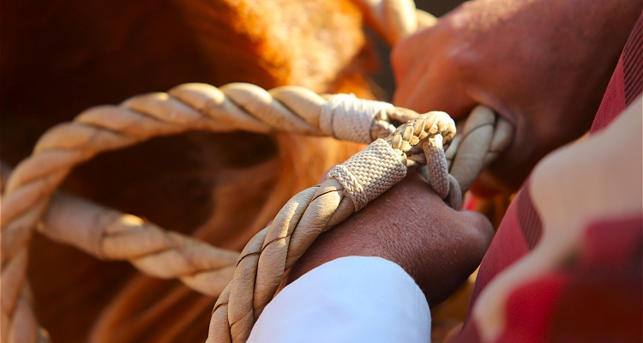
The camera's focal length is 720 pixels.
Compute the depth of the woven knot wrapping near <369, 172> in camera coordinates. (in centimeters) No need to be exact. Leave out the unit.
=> 41
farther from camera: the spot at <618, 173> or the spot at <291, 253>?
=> spot at <291, 253>
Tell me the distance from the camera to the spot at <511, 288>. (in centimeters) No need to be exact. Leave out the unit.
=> 27
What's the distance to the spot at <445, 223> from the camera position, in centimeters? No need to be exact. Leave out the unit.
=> 42
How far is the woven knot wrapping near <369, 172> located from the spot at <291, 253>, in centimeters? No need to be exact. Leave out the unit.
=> 6
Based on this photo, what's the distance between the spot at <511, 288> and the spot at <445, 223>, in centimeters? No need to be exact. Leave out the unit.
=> 15
